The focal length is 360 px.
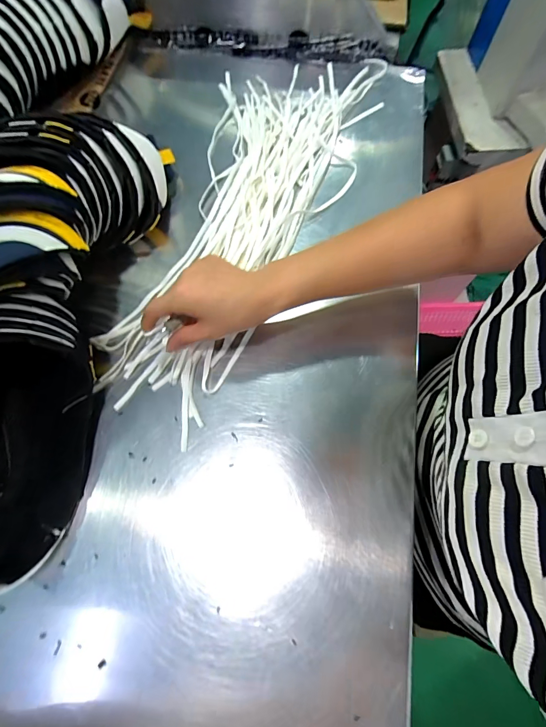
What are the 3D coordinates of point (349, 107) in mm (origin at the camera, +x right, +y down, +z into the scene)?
(111, -375, 529)

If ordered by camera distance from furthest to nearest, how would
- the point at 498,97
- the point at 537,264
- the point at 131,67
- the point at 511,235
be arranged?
the point at 498,97, the point at 131,67, the point at 511,235, the point at 537,264

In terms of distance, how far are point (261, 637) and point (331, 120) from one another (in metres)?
0.628

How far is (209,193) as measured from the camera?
48.5 cm

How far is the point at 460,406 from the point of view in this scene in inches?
9.46

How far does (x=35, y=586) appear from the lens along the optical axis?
13.11 inches

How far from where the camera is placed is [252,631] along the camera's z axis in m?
0.319

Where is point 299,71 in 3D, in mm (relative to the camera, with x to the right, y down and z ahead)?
(43, -477, 591)

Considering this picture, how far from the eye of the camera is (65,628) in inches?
12.72

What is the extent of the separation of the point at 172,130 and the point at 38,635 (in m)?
0.735

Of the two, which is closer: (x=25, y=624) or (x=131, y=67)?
(x=25, y=624)

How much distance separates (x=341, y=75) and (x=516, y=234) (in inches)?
18.93

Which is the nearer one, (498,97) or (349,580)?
(349,580)

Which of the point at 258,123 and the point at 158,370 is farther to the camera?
the point at 258,123

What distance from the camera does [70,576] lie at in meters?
0.336

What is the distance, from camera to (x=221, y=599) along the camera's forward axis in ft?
1.080

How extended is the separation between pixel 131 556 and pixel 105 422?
0.438 feet

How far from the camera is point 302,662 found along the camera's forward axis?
1.019ft

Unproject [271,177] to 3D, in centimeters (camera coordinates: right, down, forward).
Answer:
(-0.2, -24.9, 48.3)

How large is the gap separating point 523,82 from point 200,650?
3.136ft

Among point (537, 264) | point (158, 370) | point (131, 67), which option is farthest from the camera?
point (131, 67)

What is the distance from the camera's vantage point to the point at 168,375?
1.300 ft
